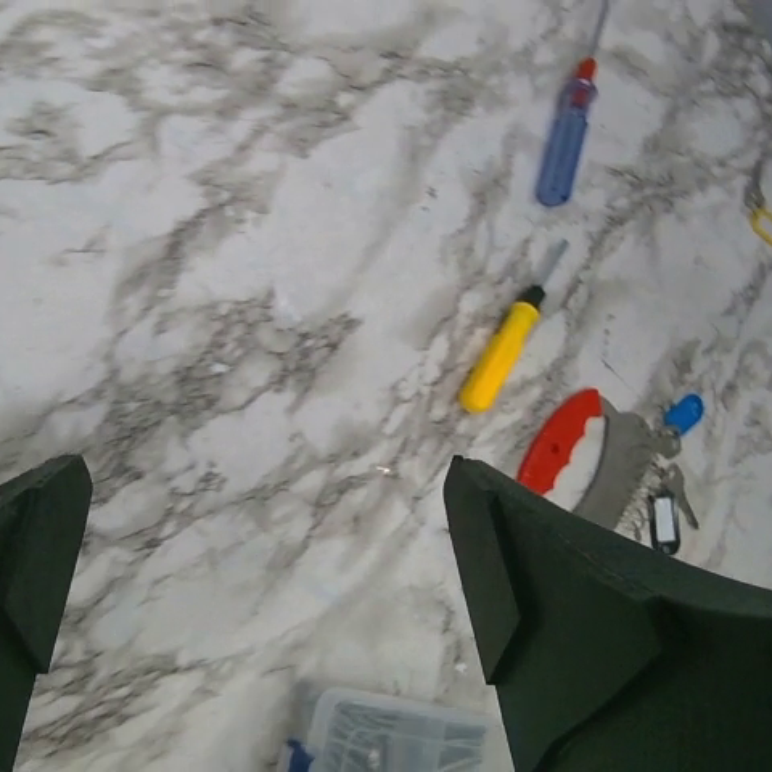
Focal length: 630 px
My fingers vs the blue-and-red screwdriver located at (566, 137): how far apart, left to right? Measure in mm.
197 millimetres to the right
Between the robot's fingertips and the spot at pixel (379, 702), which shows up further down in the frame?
the spot at pixel (379, 702)
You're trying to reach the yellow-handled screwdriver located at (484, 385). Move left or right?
right
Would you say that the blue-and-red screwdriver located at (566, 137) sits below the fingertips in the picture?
no
